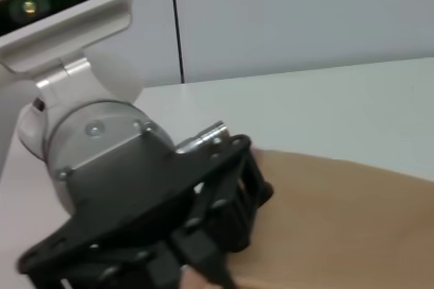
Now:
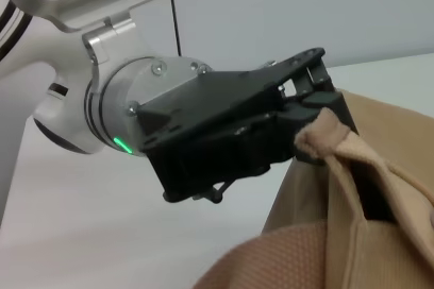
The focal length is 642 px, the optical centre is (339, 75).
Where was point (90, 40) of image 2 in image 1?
[39, 83]
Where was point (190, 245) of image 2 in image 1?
hidden
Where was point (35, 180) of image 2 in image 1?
[15, 180]
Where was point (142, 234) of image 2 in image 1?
hidden
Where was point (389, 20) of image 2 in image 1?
[395, 20]
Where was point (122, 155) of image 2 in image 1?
hidden
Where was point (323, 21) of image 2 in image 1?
[326, 19]
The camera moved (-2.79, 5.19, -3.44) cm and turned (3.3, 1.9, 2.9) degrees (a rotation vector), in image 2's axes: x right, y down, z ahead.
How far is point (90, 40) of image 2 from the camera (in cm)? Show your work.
In image 1: (39, 83)
Lens distortion: small
Without the rotation = (39, 83) rotated by (-3.3, -1.9, -2.9) degrees = (13, 137)
Disparity in y = 137 - 40 = 97 px
Pixels from centre = 137 - 75 = 62 px
Depth = (focal length · move down - pixels from centre · move ahead) / disparity = (642 · 5.19 - 62 · (-3.44)) / 97 = (3331.98 - (-213.28)) / 97 = 3545.26 / 97 = 36.5 cm
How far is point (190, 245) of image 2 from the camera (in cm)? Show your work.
In image 1: hidden, so can't triangulate
Estimated depth ≈ 57.0 cm
